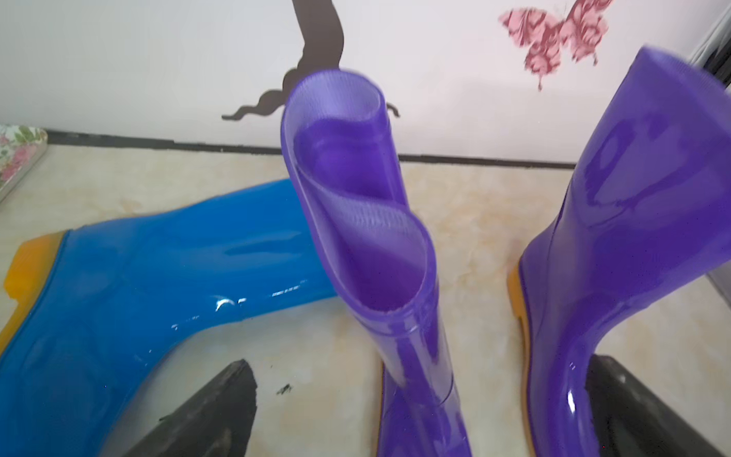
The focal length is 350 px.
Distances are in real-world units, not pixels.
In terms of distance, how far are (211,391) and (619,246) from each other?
0.28 metres

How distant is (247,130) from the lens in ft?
1.81

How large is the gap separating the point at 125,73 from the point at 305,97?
441 mm

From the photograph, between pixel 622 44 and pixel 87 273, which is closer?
pixel 87 273

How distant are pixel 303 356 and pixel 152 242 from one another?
179mm

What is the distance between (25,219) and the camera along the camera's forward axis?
427mm

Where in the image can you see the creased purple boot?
[387, 265]

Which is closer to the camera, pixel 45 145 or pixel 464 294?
pixel 464 294

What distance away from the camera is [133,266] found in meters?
0.35

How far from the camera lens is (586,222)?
27.7cm

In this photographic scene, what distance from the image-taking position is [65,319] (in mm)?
302

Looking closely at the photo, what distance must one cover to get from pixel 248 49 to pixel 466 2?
0.30 meters

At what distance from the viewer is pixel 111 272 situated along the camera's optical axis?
33.9 centimetres

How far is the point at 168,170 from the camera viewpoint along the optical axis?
19.10 inches

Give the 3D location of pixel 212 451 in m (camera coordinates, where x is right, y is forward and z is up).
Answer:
(-0.032, 0.086, -0.044)

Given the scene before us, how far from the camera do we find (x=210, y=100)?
51.6 cm

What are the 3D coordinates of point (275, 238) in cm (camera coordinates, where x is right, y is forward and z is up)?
(-9.3, 39.9, -0.8)

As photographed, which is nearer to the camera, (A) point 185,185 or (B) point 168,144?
(A) point 185,185
